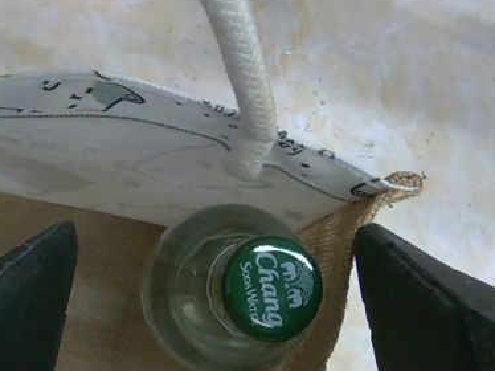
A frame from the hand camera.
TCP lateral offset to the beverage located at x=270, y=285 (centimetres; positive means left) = -1.4
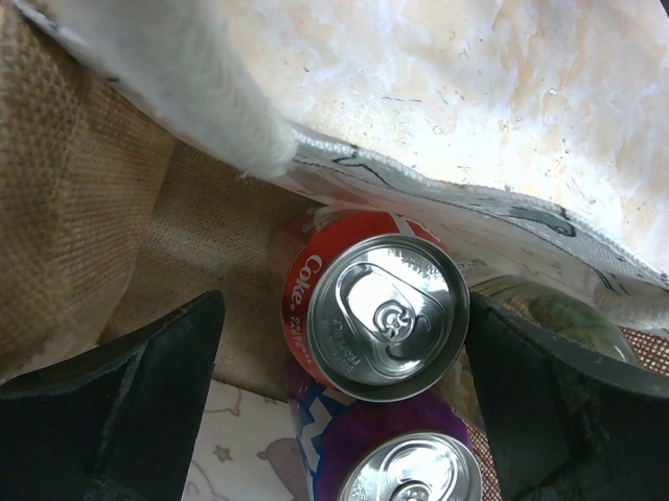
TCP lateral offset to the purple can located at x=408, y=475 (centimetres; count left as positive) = -2.3
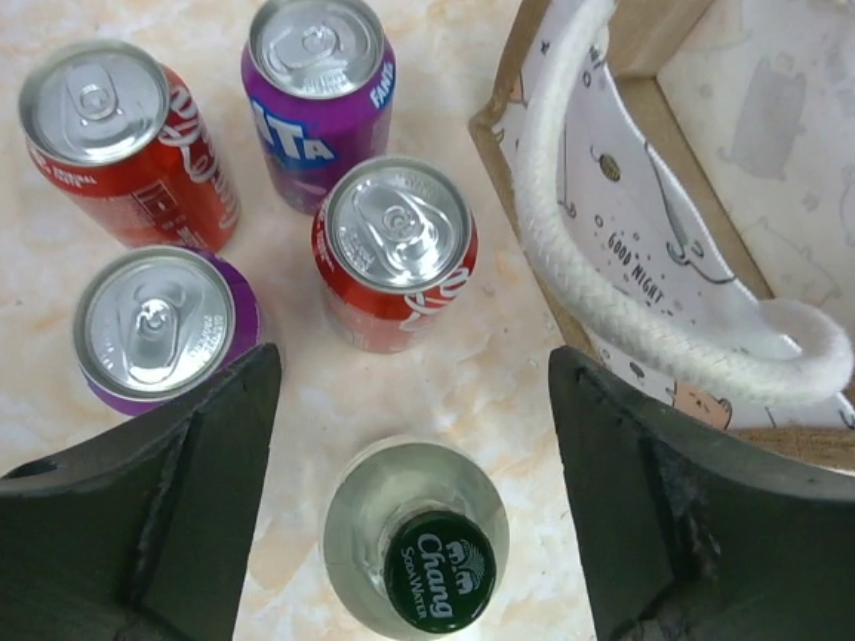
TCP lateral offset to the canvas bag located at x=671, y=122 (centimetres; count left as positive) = -16.3
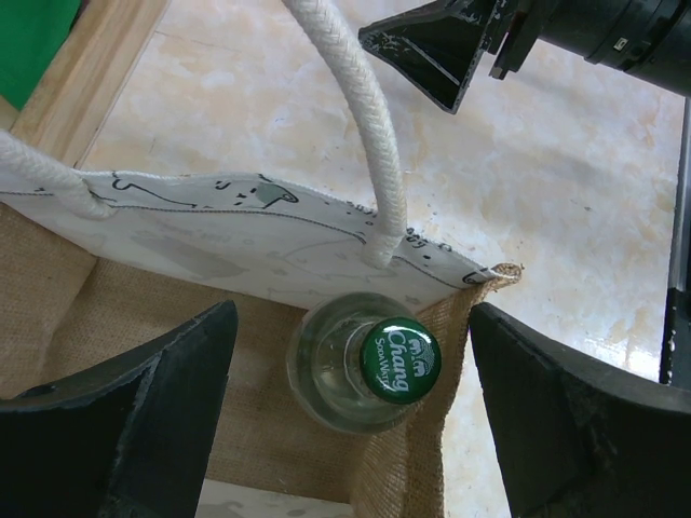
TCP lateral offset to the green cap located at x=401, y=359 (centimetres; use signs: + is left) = -1.5
